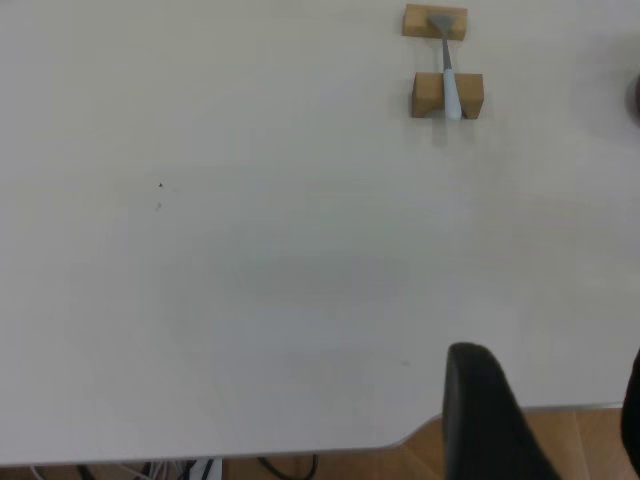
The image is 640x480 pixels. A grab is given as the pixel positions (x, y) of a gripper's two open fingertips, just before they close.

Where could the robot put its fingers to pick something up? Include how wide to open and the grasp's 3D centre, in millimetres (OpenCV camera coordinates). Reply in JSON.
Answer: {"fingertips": [[398, 102], [489, 121]], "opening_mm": 85, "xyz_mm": [108, -125, 567]}

